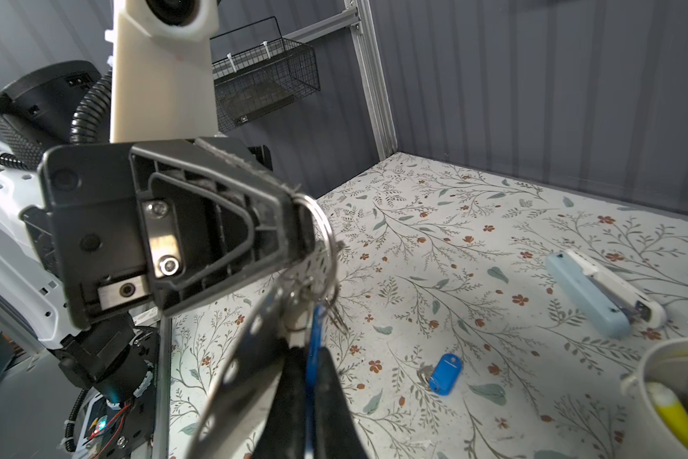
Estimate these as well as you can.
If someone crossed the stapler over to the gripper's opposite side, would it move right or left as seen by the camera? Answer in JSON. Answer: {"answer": "left"}
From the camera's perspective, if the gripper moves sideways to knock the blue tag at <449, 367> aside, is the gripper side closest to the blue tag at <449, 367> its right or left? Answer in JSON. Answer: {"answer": "right"}
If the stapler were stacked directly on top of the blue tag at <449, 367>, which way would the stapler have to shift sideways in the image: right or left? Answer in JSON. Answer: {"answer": "left"}
